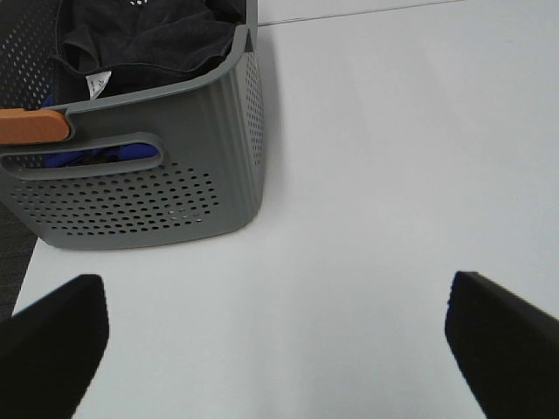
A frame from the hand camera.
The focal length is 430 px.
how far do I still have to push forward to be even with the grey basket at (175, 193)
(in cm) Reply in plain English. The approach depth from the fingertips to the grey basket at (175, 193) is about 24.5 centimeters.
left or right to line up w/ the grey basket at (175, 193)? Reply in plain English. In this image, the grey basket at (175, 193) sits on the gripper's left.
